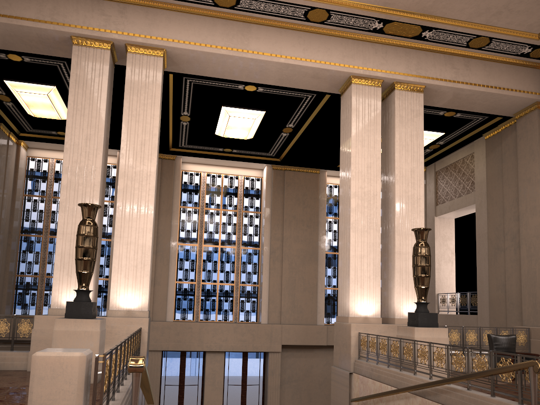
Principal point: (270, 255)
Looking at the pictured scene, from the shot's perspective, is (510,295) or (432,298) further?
(432,298)

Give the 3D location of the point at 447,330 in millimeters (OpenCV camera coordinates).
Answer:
(3179, 1335, 8322)

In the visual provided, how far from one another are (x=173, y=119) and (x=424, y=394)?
10.2 m

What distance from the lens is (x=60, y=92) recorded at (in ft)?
38.7

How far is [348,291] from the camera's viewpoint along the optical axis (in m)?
9.79

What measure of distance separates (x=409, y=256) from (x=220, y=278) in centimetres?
807

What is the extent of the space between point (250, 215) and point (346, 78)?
7496 millimetres

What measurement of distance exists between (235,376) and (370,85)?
10208mm

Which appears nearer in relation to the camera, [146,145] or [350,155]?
[146,145]

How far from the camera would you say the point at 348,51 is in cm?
1011

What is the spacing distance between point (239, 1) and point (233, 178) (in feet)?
26.7

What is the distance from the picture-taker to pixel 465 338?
10287 mm

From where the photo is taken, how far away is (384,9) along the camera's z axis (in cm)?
939

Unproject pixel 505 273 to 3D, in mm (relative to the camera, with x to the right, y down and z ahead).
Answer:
(6156, 459, 12120)

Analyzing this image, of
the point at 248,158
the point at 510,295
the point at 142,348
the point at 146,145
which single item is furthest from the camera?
the point at 248,158

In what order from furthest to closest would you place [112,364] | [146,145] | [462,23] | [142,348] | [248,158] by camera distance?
[248,158] > [462,23] > [146,145] > [142,348] > [112,364]

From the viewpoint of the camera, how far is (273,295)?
16.2 metres

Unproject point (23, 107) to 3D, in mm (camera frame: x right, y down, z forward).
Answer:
(-6720, -4049, 12665)

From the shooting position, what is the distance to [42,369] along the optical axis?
3.51 meters

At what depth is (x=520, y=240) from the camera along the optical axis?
11.5m

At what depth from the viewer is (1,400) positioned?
5.59 meters

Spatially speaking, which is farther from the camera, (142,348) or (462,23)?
(462,23)

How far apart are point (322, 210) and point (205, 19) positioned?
28.8ft
